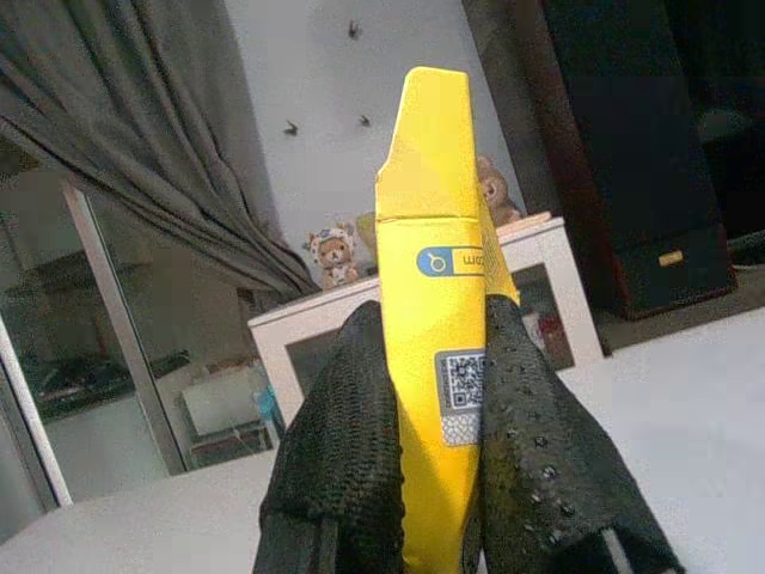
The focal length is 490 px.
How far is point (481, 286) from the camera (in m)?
0.081
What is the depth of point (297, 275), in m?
1.382
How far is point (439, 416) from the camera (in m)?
0.071
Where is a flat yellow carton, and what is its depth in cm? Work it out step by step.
Pixel: (438, 288)
Opposite edges: (430, 67), (467, 524)
Span in pixels = sqrt((467 - 430)**2 + (524 - 67)**2) = 458 px
True span ~ 8.1 cm
Depth = focal length * true span / span in pixels = 490 * 8.1 / 458 = 8.7 cm
